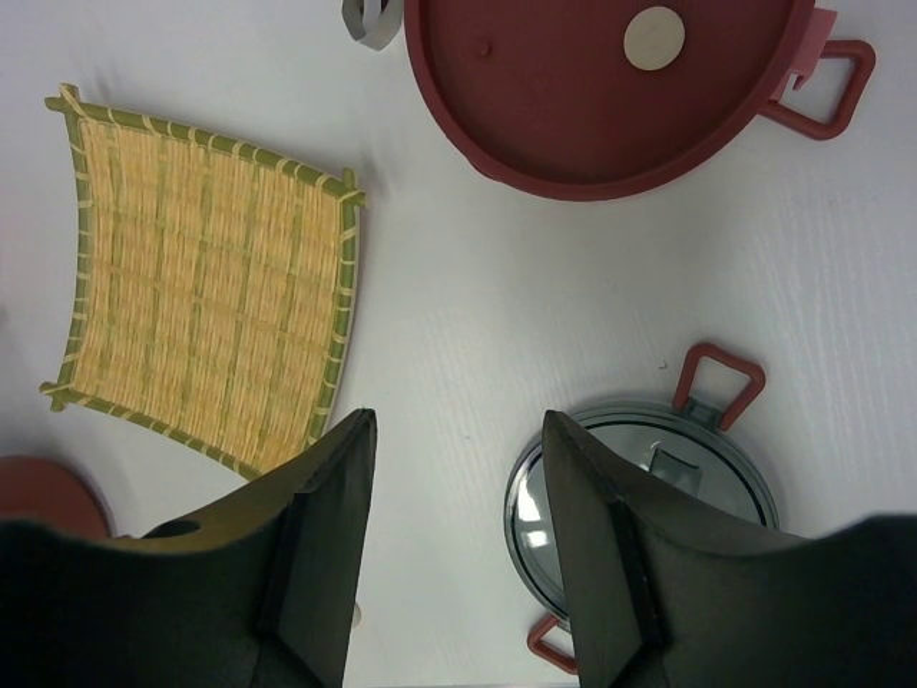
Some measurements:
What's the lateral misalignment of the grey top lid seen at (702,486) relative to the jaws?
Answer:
right 12.2 centimetres
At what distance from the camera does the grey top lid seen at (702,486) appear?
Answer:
roughly 28.1 centimetres
